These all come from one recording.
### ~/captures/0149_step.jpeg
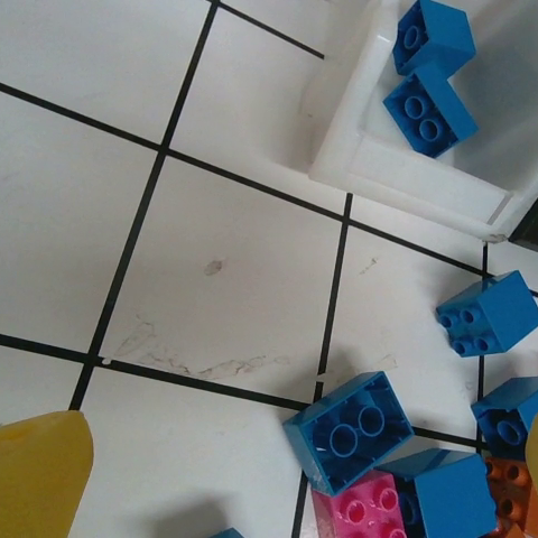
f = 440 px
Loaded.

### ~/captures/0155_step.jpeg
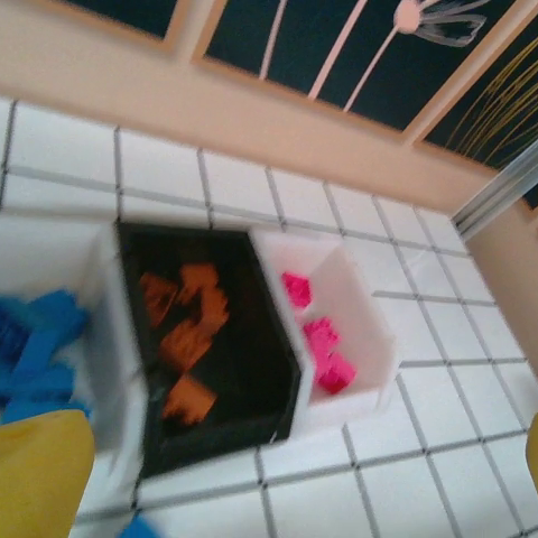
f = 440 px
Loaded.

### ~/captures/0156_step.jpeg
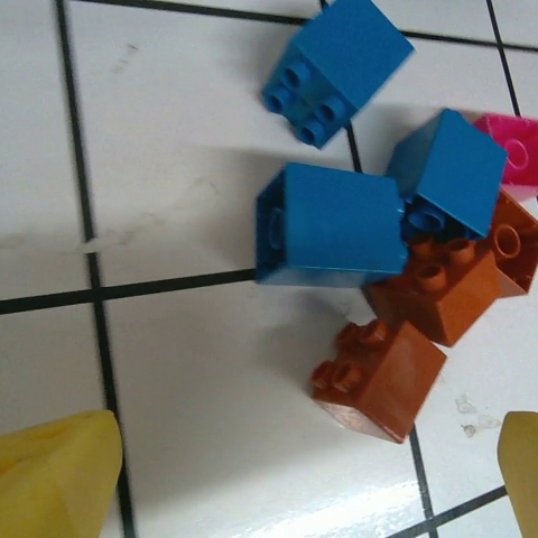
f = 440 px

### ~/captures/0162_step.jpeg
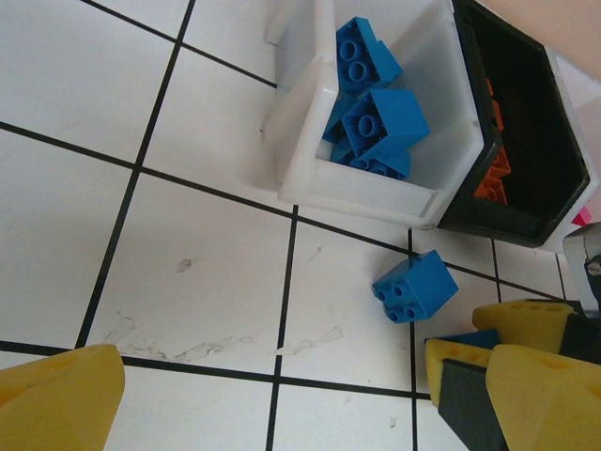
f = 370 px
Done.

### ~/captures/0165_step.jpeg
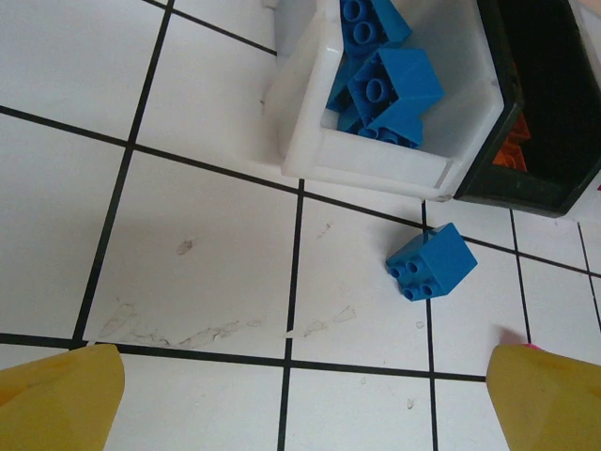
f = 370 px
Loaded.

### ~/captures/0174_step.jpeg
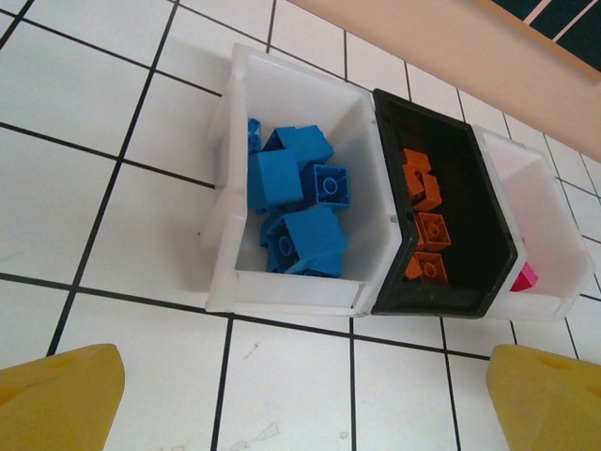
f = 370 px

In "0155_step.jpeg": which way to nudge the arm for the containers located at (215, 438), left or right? Left
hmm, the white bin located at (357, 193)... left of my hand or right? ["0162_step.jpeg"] Right
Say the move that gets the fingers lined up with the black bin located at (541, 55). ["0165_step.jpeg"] 20.2 cm to the right, 6.4 cm up
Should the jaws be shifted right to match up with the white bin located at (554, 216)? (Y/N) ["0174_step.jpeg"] Y
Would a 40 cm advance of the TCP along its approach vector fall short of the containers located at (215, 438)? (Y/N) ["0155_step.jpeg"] N
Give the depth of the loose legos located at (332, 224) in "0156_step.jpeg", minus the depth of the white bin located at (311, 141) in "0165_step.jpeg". -5.9 cm
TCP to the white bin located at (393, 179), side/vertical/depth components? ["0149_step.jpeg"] 4.2 cm to the right, 1.7 cm up, 14.0 cm forward
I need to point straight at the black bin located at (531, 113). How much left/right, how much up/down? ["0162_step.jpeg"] 20.2 cm to the right, 1.8 cm up
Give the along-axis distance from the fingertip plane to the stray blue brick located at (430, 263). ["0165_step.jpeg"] 11.8 cm
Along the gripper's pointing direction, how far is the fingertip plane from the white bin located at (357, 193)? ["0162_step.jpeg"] 14.4 cm
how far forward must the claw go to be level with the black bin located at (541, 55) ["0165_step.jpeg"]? 27.4 cm
